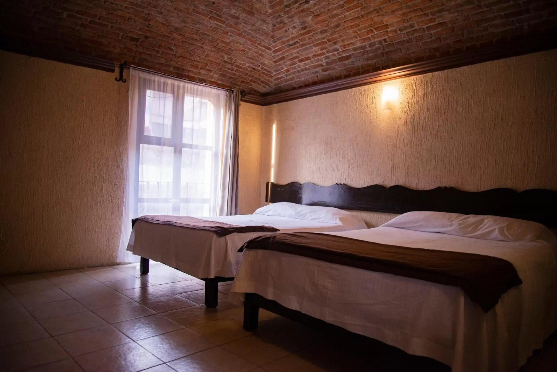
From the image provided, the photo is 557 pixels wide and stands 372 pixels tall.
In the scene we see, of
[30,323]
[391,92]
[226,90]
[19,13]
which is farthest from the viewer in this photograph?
[226,90]

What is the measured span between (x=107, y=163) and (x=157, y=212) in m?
0.81

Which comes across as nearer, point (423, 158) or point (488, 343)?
point (488, 343)

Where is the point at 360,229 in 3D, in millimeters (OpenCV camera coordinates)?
(896, 476, 4199)

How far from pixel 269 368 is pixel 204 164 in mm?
3515

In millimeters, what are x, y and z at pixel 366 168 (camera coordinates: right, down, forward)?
(1044, -207, 4551)

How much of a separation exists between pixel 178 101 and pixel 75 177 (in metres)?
1.53

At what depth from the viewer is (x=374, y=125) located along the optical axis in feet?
14.8

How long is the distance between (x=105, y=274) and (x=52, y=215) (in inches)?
33.8

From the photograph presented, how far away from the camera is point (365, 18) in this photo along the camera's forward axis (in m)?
3.85

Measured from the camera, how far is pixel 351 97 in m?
4.76

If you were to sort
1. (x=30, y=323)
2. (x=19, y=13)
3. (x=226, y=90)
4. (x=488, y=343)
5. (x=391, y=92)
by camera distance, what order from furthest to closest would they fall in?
(x=226, y=90)
(x=391, y=92)
(x=19, y=13)
(x=30, y=323)
(x=488, y=343)

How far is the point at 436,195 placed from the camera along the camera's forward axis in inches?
153

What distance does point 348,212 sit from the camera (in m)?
4.58

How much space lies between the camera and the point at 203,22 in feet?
13.9

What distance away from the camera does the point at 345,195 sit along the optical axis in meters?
4.70

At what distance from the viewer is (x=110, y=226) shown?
14.6ft

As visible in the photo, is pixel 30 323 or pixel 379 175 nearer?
pixel 30 323

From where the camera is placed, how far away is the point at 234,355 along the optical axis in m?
2.23

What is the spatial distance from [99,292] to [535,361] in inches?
130

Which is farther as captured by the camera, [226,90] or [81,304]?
[226,90]

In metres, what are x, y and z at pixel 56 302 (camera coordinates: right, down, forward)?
(-1.77, 0.93, 3.05)

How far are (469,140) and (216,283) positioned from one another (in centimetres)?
274
